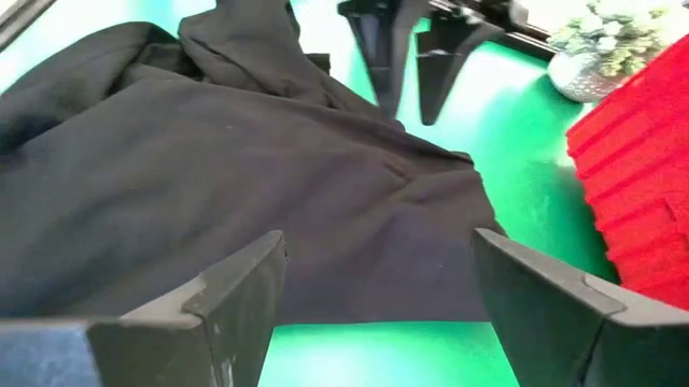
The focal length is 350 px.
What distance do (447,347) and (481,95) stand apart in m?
0.331

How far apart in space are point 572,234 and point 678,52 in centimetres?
18.3

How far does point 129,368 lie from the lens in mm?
41

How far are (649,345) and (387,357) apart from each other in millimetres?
199

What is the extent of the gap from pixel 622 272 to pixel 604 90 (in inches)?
11.36

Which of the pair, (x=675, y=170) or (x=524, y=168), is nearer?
(x=675, y=170)

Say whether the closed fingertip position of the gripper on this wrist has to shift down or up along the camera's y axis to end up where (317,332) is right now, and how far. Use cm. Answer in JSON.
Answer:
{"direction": "down", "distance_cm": 7.2}

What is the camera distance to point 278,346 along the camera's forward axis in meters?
0.214

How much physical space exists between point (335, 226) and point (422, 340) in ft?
0.342

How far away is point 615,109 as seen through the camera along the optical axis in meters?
0.345

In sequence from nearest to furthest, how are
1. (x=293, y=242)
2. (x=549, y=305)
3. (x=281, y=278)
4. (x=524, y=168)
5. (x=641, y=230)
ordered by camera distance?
(x=549, y=305) → (x=281, y=278) → (x=293, y=242) → (x=641, y=230) → (x=524, y=168)

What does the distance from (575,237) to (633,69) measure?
0.248 m

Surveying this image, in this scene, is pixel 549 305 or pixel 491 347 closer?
pixel 549 305

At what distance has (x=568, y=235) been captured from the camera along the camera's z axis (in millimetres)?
350

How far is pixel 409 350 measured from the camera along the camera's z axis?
236 millimetres

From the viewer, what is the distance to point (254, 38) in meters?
0.282

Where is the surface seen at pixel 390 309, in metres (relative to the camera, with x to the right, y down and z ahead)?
(0.032, 0.074, 0.222)

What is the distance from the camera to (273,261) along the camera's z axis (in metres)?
0.091

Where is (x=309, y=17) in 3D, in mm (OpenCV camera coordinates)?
(-39, -219, 431)

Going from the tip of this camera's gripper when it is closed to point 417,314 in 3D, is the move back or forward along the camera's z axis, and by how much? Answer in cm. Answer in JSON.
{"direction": "forward", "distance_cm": 11.6}

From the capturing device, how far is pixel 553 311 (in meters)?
0.070

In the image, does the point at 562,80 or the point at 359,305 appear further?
the point at 562,80

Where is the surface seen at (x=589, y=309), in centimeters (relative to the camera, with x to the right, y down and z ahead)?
(4.4, 2.1, 6.1)

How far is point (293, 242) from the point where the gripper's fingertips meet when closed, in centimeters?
10.9

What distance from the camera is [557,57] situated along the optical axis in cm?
49.3

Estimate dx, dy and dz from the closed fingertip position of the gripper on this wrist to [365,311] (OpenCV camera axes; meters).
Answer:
(0.005, 0.056, 0.110)

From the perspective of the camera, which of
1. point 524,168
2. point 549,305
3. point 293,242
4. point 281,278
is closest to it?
point 549,305
